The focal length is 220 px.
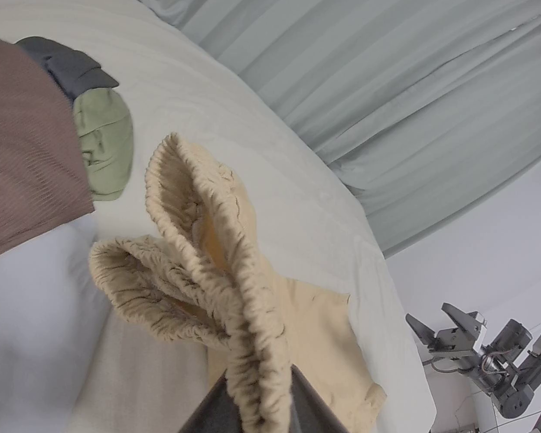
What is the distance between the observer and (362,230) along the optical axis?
3.781ft

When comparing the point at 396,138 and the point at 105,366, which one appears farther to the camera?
the point at 396,138

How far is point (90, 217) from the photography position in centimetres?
16.0

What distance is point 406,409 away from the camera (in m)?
0.445

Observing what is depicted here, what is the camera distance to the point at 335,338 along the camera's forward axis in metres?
0.348

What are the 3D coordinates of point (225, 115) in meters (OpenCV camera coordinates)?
(-0.112, -0.263, 0.556)

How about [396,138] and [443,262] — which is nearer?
[396,138]

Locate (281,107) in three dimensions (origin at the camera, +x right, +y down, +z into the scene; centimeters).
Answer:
(6.0, -58.2, 115.7)

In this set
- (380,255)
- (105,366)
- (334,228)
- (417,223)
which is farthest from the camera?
(417,223)

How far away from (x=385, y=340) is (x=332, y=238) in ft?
1.113

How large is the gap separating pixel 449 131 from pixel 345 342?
1.558 metres

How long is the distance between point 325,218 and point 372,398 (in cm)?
51.6

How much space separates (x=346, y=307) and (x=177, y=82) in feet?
2.016

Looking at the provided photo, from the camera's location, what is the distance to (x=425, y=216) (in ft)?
5.769

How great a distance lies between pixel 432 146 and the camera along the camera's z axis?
1.303m

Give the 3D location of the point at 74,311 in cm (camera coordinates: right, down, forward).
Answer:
(-12.7, 5.7, 10.6)

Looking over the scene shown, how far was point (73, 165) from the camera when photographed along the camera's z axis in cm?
15.1

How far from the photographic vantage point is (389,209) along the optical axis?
1.726m

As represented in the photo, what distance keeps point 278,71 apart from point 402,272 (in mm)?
1980

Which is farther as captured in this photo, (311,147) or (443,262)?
(443,262)

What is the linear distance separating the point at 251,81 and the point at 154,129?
0.918m

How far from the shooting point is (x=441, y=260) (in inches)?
68.84

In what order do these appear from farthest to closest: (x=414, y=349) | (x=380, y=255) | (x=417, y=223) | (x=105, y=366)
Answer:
(x=417, y=223)
(x=380, y=255)
(x=414, y=349)
(x=105, y=366)
